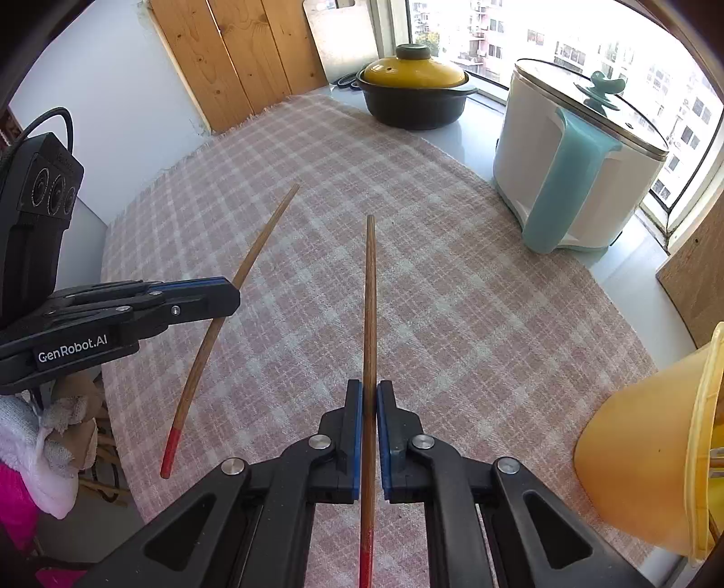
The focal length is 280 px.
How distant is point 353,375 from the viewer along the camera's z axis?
0.683 feet

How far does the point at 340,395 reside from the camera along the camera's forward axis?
204mm

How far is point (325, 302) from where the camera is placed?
0.774ft

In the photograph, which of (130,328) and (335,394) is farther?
(335,394)

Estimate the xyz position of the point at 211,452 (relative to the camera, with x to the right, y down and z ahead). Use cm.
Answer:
(-13.3, 12.0, 19.5)

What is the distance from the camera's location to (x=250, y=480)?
0.064m

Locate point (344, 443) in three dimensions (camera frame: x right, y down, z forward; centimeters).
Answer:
(-0.6, 4.0, 7.9)

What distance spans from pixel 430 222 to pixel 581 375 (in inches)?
7.83

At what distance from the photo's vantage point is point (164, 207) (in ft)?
1.144

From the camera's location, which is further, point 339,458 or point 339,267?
point 339,267

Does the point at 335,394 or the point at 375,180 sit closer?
the point at 335,394

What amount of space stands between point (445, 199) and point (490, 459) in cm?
24.7

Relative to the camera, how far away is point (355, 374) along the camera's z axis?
0.208 meters

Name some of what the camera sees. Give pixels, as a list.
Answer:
- holder [652,457]

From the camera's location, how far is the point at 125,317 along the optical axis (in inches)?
3.10

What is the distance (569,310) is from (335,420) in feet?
0.741

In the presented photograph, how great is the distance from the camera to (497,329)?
8.10 inches

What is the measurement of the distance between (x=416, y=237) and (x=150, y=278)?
1.109ft
